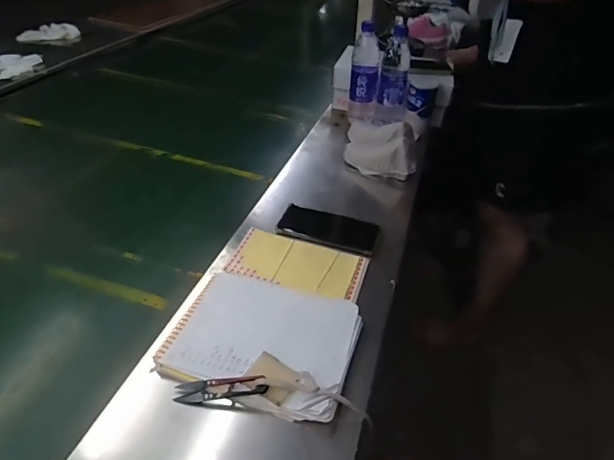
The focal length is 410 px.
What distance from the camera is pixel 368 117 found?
991 millimetres

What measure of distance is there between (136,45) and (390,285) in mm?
1184

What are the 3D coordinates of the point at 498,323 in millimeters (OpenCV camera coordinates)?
(715, 349, 1508)

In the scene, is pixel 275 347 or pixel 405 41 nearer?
pixel 275 347

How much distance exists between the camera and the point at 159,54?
54.50 inches

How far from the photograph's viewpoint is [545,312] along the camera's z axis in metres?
1.44

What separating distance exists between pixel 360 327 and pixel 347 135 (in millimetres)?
542

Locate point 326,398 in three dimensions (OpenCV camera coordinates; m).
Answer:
(0.021, 0.179, 0.441)

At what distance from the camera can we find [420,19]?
4.888 feet

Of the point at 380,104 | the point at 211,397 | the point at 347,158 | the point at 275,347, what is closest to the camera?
the point at 211,397

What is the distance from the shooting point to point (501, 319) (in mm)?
1511

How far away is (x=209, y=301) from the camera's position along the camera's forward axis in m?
0.55

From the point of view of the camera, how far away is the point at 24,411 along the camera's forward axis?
2.845ft

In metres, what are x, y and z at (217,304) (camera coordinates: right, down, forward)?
(-0.115, 0.097, 0.545)

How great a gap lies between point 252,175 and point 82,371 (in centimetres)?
58.4

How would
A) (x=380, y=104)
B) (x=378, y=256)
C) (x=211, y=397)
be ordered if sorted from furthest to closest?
1. (x=380, y=104)
2. (x=378, y=256)
3. (x=211, y=397)

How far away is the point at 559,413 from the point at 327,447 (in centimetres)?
137.7

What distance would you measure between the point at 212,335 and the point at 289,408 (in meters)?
0.14

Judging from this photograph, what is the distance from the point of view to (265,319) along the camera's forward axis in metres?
0.53

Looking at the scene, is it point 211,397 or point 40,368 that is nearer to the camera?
point 211,397

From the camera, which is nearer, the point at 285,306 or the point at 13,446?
the point at 285,306

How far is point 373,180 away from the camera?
0.85 metres

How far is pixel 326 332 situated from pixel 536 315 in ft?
4.09
